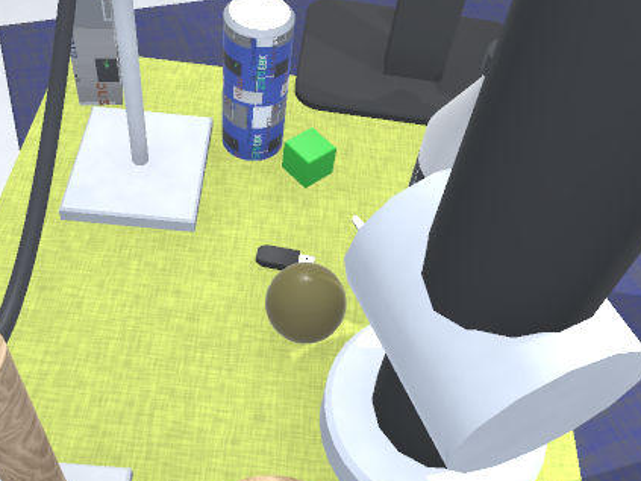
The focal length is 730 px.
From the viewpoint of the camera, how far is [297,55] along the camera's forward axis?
0.727 m

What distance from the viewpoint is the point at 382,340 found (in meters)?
0.387

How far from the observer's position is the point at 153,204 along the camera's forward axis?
56.8 cm

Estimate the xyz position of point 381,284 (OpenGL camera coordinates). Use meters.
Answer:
(0.030, -0.022, -0.371)

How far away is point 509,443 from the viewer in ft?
1.199

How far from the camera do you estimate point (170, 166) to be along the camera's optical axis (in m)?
0.595

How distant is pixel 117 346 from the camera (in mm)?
504

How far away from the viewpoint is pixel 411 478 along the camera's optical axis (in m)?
0.435

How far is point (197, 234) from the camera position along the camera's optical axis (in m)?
0.573

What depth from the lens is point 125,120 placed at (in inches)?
24.46

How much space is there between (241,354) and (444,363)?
211mm

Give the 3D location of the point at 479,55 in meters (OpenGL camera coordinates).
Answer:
(0.159, 0.185, -0.742)

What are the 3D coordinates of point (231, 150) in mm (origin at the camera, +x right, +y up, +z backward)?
(-76, 76, -623)
